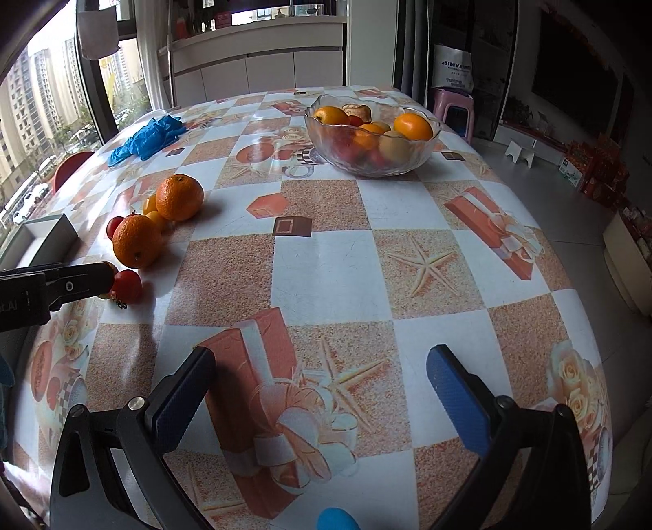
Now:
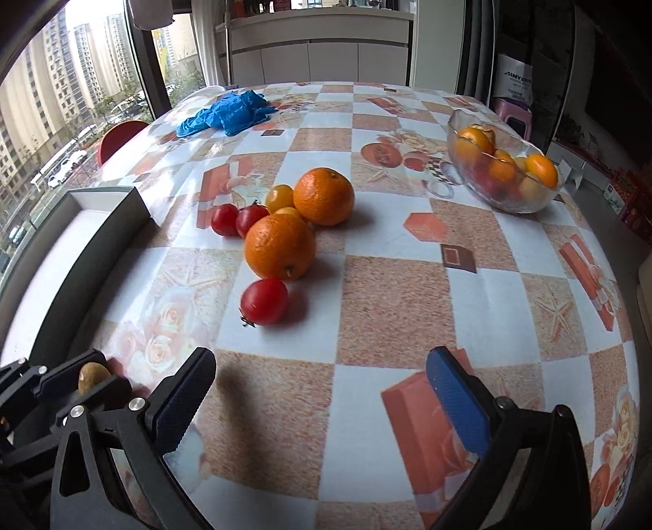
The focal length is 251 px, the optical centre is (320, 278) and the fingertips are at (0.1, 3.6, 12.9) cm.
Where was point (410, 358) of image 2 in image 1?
[221, 317]
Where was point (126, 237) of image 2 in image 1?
[59, 255]
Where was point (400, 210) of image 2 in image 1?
[248, 196]
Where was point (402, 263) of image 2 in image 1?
[232, 239]
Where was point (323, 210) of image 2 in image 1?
[170, 208]
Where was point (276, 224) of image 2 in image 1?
[126, 222]
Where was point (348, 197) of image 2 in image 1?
[195, 194]
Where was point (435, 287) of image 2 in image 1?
[257, 255]
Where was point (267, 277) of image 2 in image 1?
[126, 264]
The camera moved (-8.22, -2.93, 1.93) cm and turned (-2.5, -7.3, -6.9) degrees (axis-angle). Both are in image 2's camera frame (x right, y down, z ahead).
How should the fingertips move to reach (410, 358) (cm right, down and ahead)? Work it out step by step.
In image 1: (221, 317)
Lens distortion: too large to triangulate
Depth ≈ 11.2 cm
Right of the camera ≈ 4.4 cm
Down from the camera ≈ 3.9 cm
Offset = (right, down, depth) - fingertips = (4.4, 3.9, 11.2) - (0.1, 3.6, 12.9) = (4.3, 0.3, -1.7) cm
Between the fingers? maybe
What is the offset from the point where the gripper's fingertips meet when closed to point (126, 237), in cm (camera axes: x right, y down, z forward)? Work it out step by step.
In image 1: (59, 255)
Lens distortion: too large to triangulate
Depth ≈ 16.5 cm
Right of the camera ≈ -16.6 cm
Down from the camera ≈ -3.5 cm
Offset = (right, down, depth) - fingertips = (-16.6, -3.5, 16.5) - (0.1, 3.6, 12.9) = (-16.7, -7.1, 3.6) cm
Between the fingers? no
